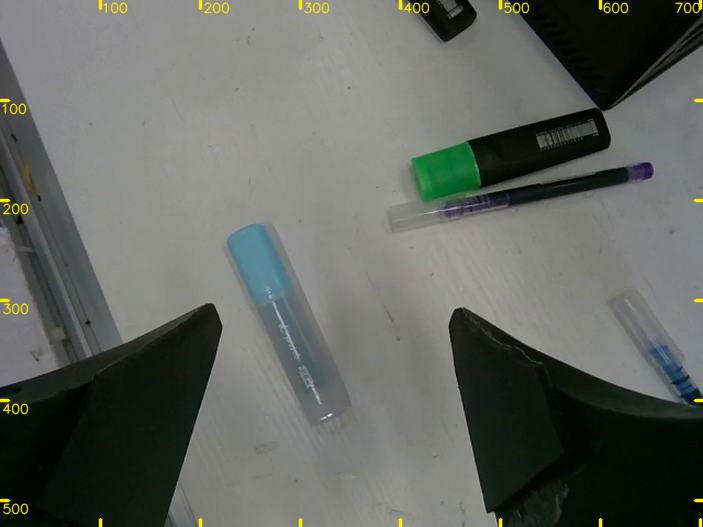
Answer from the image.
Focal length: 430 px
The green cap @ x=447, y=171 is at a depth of 23.7 cm.
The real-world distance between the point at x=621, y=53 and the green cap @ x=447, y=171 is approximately 9.8 cm.
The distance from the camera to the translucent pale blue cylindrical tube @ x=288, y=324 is 25.3 cm.
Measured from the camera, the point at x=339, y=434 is 24.2 cm away.
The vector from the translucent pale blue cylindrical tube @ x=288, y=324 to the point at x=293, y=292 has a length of 1.9 cm.
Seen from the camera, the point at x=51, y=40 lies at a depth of 30.2 cm.
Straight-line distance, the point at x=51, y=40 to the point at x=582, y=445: 39.3 cm.
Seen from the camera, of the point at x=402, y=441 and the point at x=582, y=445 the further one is the point at x=402, y=441.
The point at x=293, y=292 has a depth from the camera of 25.5 cm.
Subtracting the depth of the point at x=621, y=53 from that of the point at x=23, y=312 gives 6.9 cm.
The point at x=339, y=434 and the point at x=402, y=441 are 3.5 cm apart.
